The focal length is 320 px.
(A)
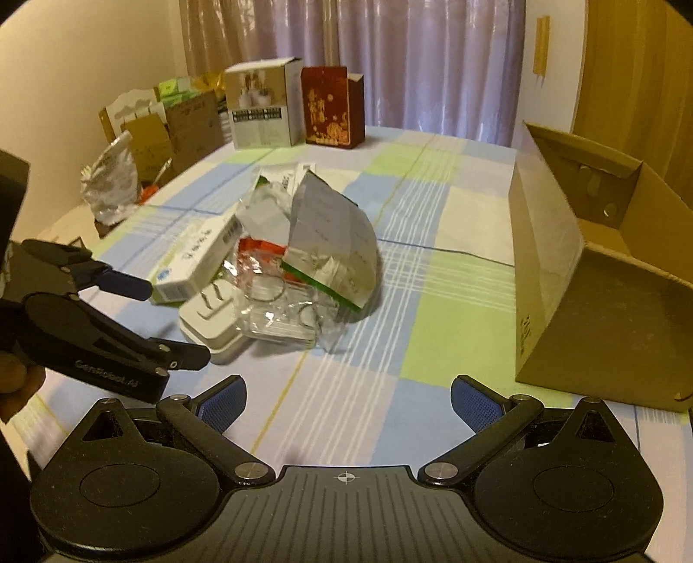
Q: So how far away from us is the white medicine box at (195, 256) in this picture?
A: About 11.5 in from the camera.
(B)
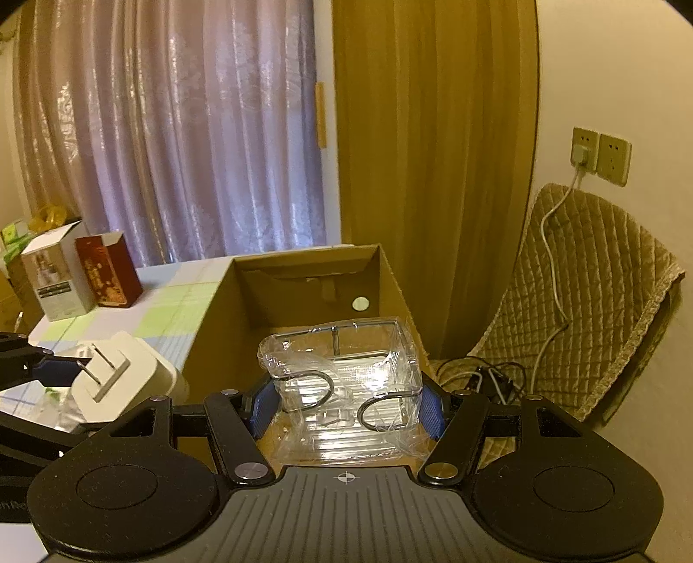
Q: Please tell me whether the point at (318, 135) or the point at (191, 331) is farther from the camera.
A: The point at (318, 135), I'd say.
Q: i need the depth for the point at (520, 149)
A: Its depth is about 25.8 in.
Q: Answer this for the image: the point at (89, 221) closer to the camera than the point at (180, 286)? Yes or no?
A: No
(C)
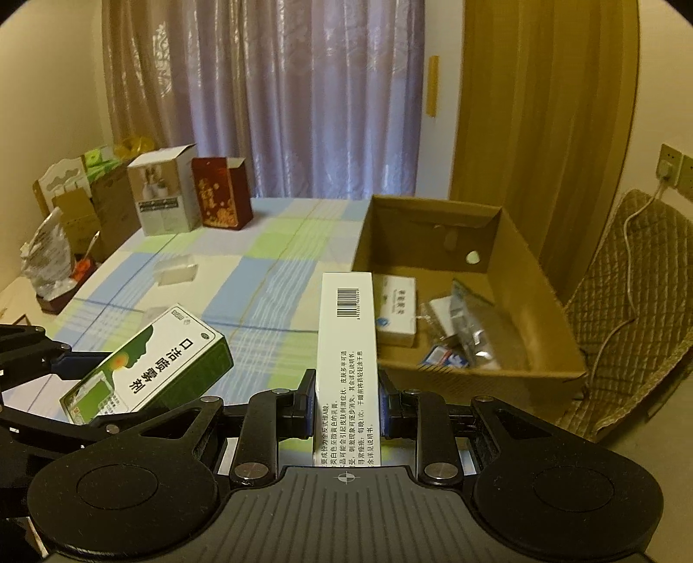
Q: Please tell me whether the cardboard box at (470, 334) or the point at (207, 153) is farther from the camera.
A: It would be the point at (207, 153).
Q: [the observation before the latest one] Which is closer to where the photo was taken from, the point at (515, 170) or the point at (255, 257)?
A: The point at (255, 257) is the nearer one.
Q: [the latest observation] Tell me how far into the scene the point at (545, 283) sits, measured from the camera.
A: Its depth is about 11.8 in.
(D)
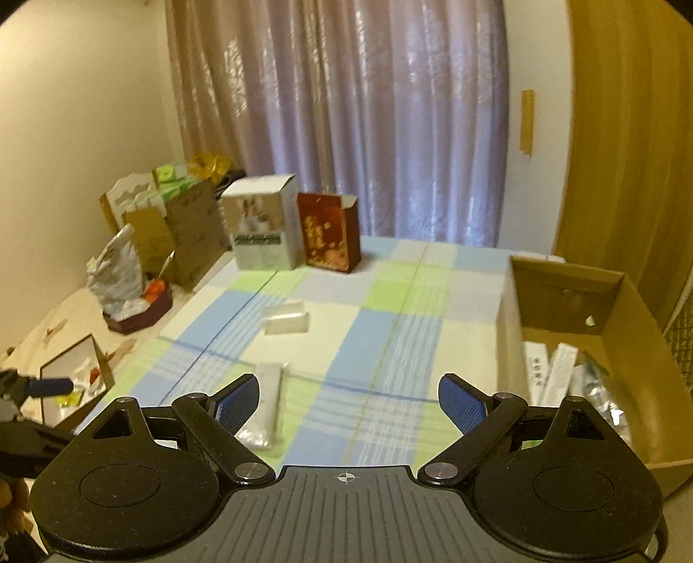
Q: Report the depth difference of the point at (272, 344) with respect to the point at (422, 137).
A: Estimated -33.0 in.
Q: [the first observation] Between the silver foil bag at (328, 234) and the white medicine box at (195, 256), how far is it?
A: approx 5.3 in
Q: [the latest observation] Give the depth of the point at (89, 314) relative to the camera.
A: It's roughly 43.1 in from the lens.
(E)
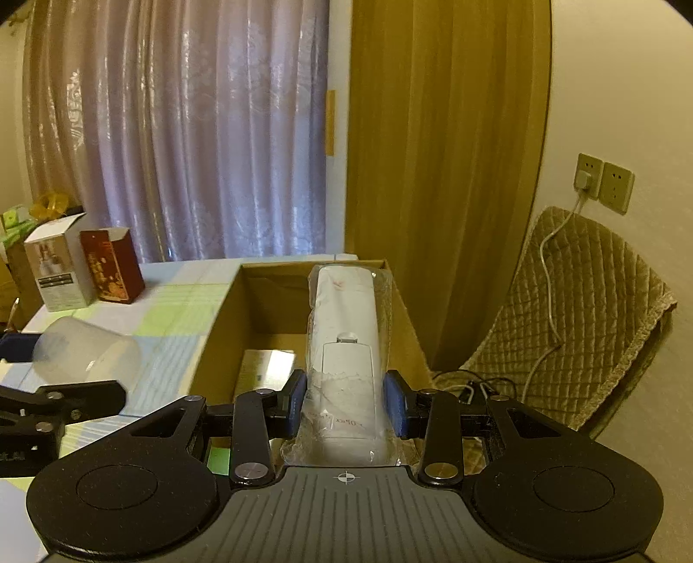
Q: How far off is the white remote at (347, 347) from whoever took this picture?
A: I'd estimate 6.0 in.
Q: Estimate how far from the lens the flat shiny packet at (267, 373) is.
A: The depth is 16.0 in.
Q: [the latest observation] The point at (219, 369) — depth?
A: It's roughly 13.1 in from the lens.
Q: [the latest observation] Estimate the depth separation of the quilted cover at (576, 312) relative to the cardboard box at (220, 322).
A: Around 7.0 in deeper.
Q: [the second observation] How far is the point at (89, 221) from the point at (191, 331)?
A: About 58.8 in apart.
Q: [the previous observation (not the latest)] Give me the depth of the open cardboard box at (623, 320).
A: 14.1 in.
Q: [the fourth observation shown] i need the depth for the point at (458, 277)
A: Close to 24.5 in.
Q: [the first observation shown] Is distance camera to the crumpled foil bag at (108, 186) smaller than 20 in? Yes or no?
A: No
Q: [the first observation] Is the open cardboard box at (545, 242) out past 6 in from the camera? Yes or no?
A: Yes
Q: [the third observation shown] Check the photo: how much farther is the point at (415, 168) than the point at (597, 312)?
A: The gap is 33.3 in.
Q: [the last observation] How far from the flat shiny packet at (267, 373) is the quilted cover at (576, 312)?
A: The distance is about 22.9 in.
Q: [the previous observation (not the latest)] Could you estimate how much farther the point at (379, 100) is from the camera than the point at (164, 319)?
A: 10.3 in farther.
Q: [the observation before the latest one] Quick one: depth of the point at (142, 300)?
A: It's roughly 40.9 in from the lens.
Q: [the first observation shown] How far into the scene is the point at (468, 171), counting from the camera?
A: Depth: 19.8 in.
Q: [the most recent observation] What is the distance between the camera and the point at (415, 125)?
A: It's 24.1 in away.
